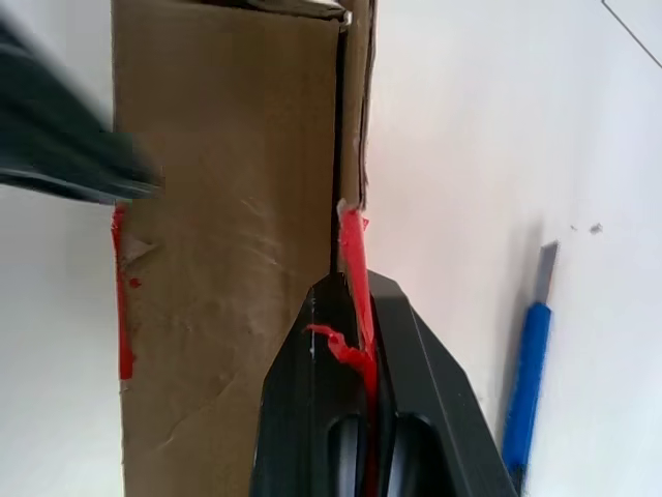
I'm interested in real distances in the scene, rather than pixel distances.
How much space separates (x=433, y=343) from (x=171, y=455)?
0.080m

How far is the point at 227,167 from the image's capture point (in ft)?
0.343

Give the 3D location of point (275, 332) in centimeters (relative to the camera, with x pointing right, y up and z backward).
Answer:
(-1.3, -2.4, -11.4)

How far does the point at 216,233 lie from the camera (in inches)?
4.23

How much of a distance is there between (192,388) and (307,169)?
6.4 cm

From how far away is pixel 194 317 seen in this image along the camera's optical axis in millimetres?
109

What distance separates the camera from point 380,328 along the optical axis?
66mm

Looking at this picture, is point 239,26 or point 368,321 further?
point 239,26

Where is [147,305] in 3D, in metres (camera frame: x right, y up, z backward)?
(-0.045, -0.016, -0.105)

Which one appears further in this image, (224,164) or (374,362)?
(224,164)

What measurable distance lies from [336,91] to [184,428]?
0.096m

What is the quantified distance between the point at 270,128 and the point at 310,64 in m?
0.019

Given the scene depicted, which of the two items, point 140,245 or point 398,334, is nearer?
point 398,334

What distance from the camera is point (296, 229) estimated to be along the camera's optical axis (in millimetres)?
110

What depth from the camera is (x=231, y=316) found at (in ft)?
0.364

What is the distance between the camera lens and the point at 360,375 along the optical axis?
6.1 cm

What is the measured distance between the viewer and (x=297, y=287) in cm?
11.3

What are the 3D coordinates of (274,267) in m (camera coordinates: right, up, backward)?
(-0.013, -0.006, -0.112)

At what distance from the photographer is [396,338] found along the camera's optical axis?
0.065 metres
